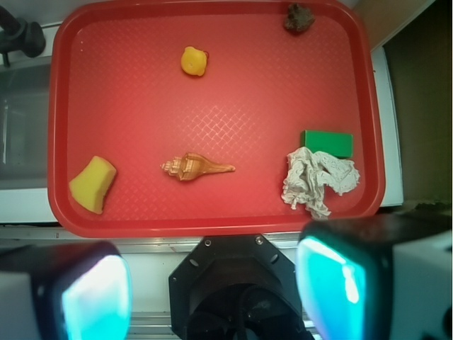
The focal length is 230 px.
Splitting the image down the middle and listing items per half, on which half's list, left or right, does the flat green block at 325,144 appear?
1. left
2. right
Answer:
2
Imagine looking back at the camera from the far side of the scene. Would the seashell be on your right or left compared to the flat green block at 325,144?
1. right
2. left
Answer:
1
